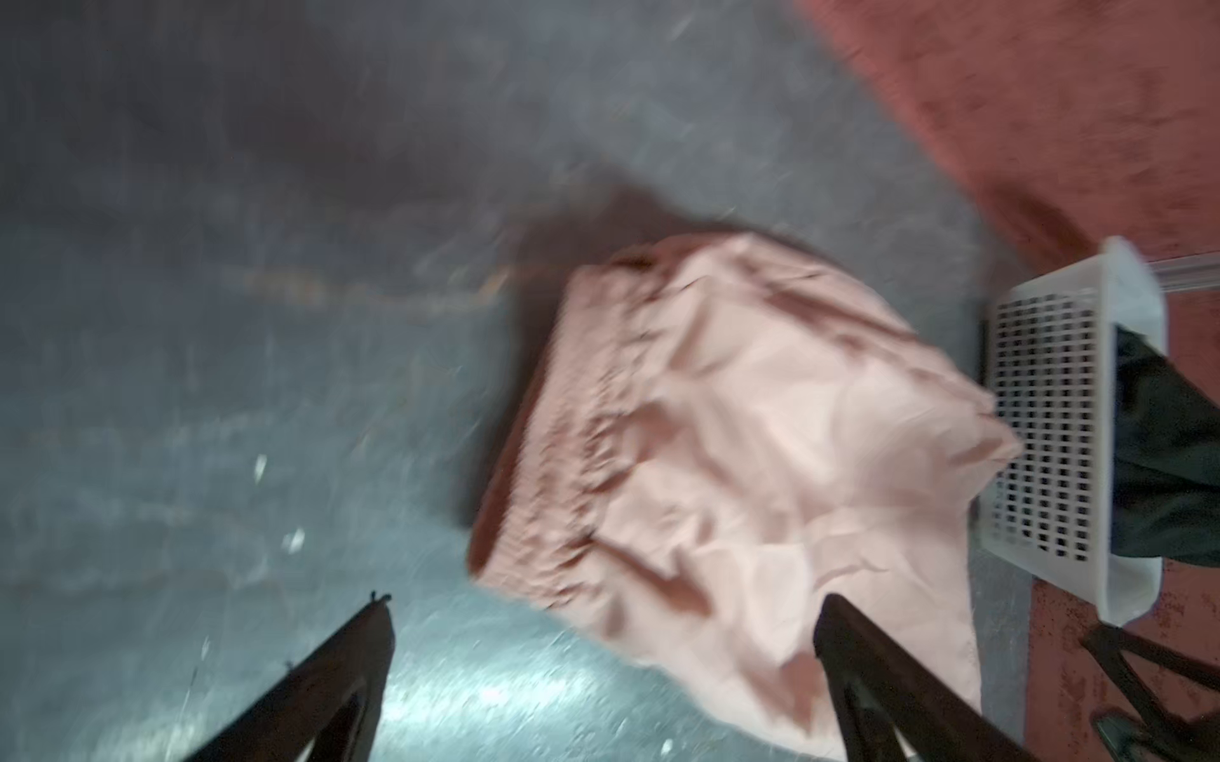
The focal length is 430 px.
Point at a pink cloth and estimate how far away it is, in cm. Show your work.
Pixel: (752, 453)
Edges: (693, 698), (857, 281)
Apparent size = sqrt((857 - 693)^2 + (698 - 281)^2) = 448 px
True size ≈ 27.1 cm
Distance = focal length * true size / apparent size = 430 * 27.1 / 448 = 26.0 cm
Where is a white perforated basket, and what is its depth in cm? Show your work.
Pixel: (1044, 517)
Edges: (1069, 591), (1076, 263)
Apparent size = sqrt((1076 - 1069)^2 + (591 - 263)^2) = 328 px
True size ≈ 30.1 cm
Distance = focal length * true size / apparent size = 430 * 30.1 / 328 = 39.5 cm
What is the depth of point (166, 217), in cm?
14.8
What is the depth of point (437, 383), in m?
0.194
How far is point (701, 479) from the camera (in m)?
0.206
